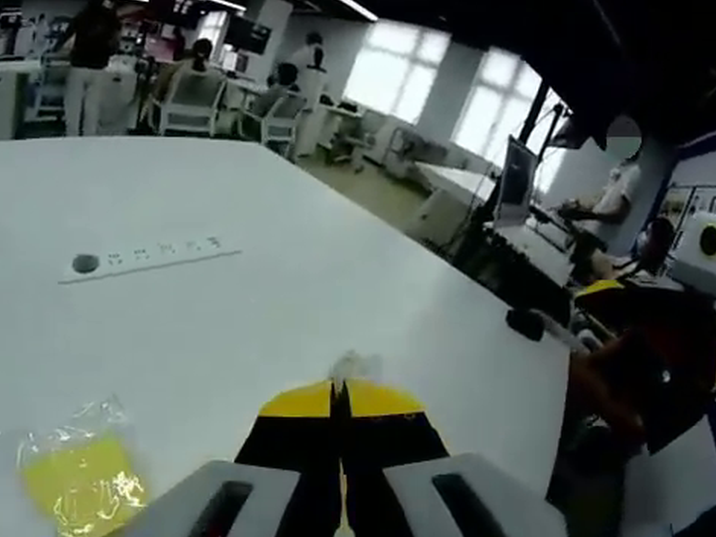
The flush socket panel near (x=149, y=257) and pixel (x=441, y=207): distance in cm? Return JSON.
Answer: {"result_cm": 251.8}
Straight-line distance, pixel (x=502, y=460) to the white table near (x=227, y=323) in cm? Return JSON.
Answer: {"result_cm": 37.2}
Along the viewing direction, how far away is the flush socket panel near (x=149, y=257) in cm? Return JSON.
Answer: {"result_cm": 37.9}
